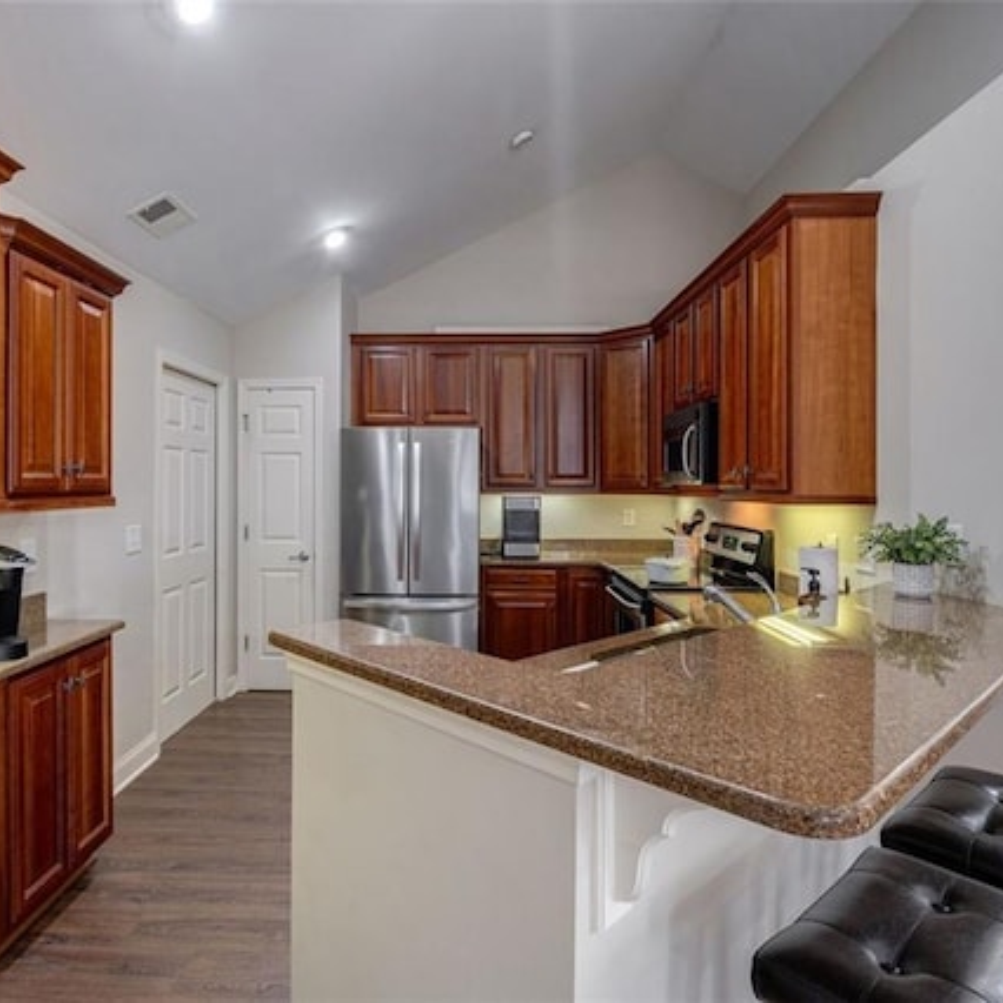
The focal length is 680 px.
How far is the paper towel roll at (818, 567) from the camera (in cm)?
239.9
